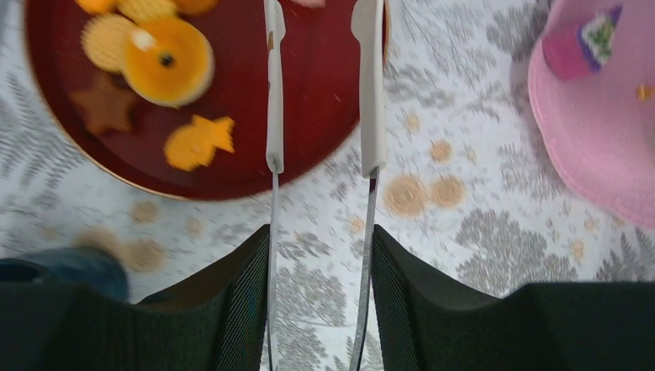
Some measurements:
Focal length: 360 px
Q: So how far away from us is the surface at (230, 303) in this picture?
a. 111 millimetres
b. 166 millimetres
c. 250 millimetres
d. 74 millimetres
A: d
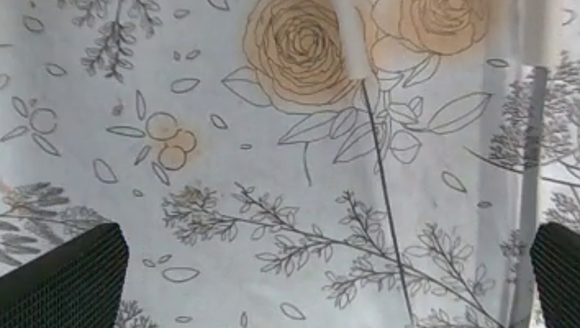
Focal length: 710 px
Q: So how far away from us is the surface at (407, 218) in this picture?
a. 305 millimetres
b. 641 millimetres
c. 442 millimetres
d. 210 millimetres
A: d
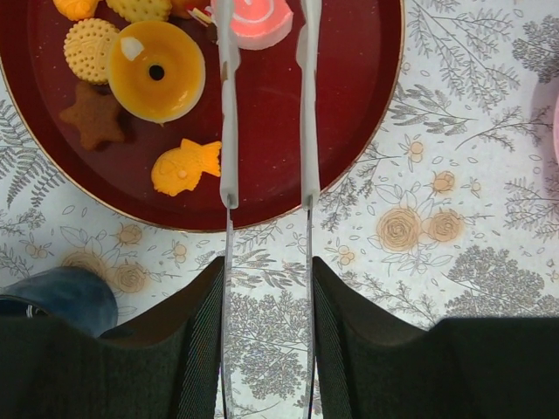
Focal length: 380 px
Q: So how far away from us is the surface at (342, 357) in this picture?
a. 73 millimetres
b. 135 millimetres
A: a
